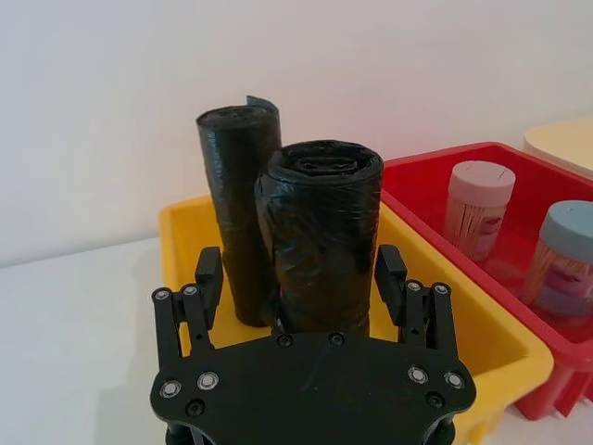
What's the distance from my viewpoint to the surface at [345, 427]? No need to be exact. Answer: 95 mm
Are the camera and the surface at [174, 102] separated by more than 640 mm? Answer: no
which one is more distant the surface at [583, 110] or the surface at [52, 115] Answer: the surface at [583, 110]
